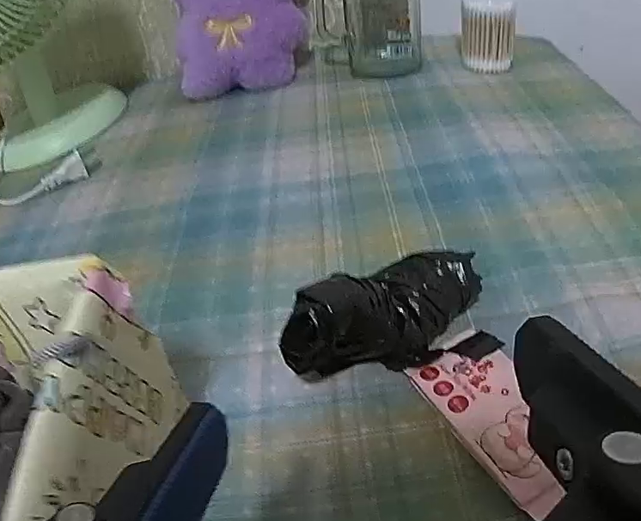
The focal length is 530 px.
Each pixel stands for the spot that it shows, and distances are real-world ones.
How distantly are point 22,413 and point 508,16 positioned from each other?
1.657ft

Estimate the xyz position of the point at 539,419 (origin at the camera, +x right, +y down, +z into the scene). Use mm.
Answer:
(34, 25, 76)

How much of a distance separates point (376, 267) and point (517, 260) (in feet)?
0.257

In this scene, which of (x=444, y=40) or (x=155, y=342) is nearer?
(x=155, y=342)

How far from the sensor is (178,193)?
0.385m

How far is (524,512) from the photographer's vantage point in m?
0.169

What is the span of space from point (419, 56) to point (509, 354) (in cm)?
36.4

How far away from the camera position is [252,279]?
298mm

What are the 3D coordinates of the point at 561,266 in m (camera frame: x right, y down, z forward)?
(0.131, 0.003, 0.267)

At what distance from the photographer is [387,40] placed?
47.5cm

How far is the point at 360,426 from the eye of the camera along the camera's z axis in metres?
0.215

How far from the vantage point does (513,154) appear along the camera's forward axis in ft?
1.190

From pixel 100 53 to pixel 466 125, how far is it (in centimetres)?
46.1

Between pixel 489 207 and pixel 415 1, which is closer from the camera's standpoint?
pixel 489 207

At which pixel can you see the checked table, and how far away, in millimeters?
(363, 183), 356 millimeters

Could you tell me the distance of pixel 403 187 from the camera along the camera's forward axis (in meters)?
0.346

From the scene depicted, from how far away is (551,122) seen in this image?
39.6cm

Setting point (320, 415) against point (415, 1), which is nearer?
point (320, 415)
